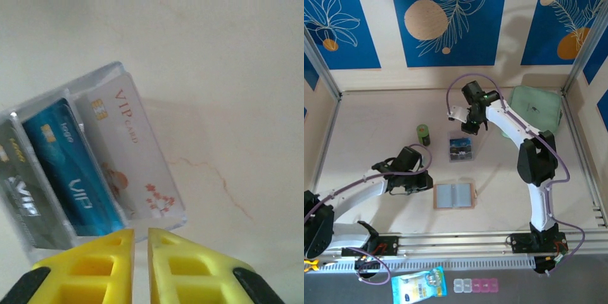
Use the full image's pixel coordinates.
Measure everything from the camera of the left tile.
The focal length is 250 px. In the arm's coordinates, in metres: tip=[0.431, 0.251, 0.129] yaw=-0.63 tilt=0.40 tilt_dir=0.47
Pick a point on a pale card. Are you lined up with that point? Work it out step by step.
Pale card: at (133, 152)
Going straight down, the gripper lands at: (121, 194)
Offset right in the picture ≈ 0.006 m
Offset up in the picture ≈ 0.028 m
Picture right, in the arm's axes = (cos(yaw), sin(yaw)) = (cos(-0.63), sin(-0.63)) = (0.808, -0.589)
Picture up, in the arm's axes = (-sin(yaw), cos(yaw)) = (0.589, 0.808)
Move = offset right × picture right + offset up × picture up = 0.006 × (0.808, -0.589) + 0.028 × (0.589, 0.808) = (0.021, 0.019) m
Goal = tip + move = (0.431, 0.251) + (0.021, 0.019) = (0.452, 0.270) m
Length of the move = √(0.021² + 0.019²) = 0.028 m
Lined up (within 0.02 m)? 0.028 ≥ 0.02, so no
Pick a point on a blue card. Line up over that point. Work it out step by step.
Blue card: at (73, 171)
Going straight down, the gripper lands at: (121, 194)
Offset right in the picture ≈ -0.029 m
Offset up in the picture ≈ 0.015 m
Picture right, in the arm's axes = (cos(yaw), sin(yaw)) = (cos(-0.63), sin(-0.63)) = (0.808, -0.589)
Picture up, in the arm's axes = (-sin(yaw), cos(yaw)) = (0.589, 0.808)
Move = offset right × picture right + offset up × picture up = -0.029 × (0.808, -0.589) + 0.015 × (0.589, 0.808) = (-0.015, 0.029) m
Goal = tip + move = (0.431, 0.251) + (-0.015, 0.029) = (0.416, 0.280) m
Length of the move = √((-0.015)² + 0.029²) = 0.033 m
Lined up before moving (within 0.02 m)? 0.033 ≥ 0.02, so no
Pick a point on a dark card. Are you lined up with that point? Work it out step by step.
Dark card: at (19, 184)
Going straight down, the gripper lands at: (121, 194)
Offset right in the picture ≈ -0.065 m
Offset up in the picture ≈ 0.004 m
Picture right, in the arm's axes = (cos(yaw), sin(yaw)) = (cos(-0.63), sin(-0.63)) = (0.808, -0.589)
Picture up, in the arm's axes = (-sin(yaw), cos(yaw)) = (0.589, 0.808)
Move = offset right × picture right + offset up × picture up = -0.065 × (0.808, -0.589) + 0.004 × (0.589, 0.808) = (-0.050, 0.042) m
Goal = tip + move = (0.431, 0.251) + (-0.050, 0.042) = (0.381, 0.293) m
Length of the move = √((-0.050)² + 0.042²) = 0.065 m
Lined up (within 0.02 m)? 0.065 ≥ 0.02, so no
